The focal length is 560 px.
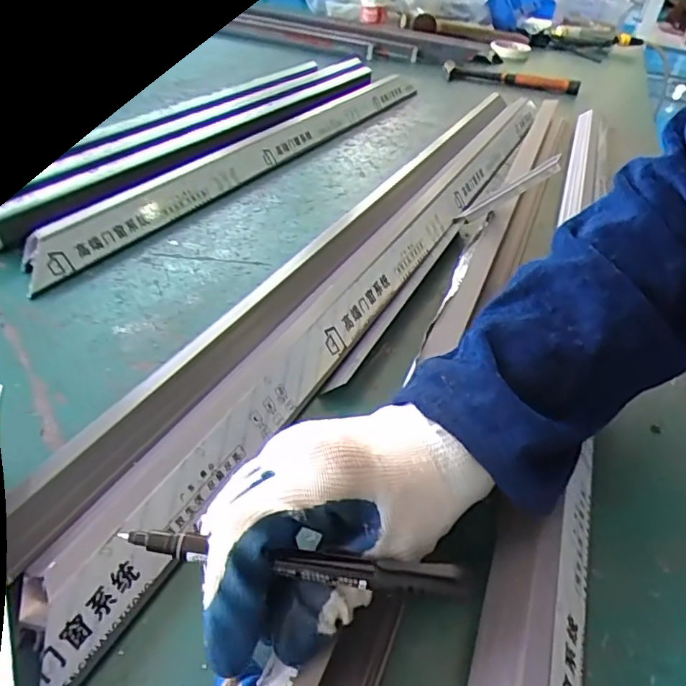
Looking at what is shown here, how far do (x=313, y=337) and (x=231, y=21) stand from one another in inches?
39.30

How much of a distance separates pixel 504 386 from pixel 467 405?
19mm

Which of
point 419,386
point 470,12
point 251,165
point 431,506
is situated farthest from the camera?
point 470,12

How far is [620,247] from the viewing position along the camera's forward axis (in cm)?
28.7

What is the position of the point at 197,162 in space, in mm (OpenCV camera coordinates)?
(-151, -187, 579)

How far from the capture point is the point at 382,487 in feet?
0.684

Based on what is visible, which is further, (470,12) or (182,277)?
(470,12)

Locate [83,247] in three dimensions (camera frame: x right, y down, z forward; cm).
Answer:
(-21.1, -7.8, 45.3)

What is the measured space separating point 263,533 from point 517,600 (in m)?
0.131

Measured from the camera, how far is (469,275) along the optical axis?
450mm

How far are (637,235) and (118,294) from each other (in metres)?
0.357

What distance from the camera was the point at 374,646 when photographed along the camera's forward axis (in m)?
0.247

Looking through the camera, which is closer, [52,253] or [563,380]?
[563,380]

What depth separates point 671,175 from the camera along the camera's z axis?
0.295 m

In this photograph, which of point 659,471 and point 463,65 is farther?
point 463,65

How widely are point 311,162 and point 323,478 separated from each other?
0.545 meters

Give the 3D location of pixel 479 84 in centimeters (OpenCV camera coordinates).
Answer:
(26.4, -50.1, 108.3)

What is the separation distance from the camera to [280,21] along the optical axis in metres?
1.067

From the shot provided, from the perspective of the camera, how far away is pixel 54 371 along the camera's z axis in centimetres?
36.0

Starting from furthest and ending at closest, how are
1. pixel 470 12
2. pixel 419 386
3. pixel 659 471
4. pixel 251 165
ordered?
pixel 470 12 → pixel 251 165 → pixel 659 471 → pixel 419 386

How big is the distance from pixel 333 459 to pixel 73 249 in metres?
0.344

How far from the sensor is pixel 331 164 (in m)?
0.672

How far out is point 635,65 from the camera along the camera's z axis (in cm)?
153.6
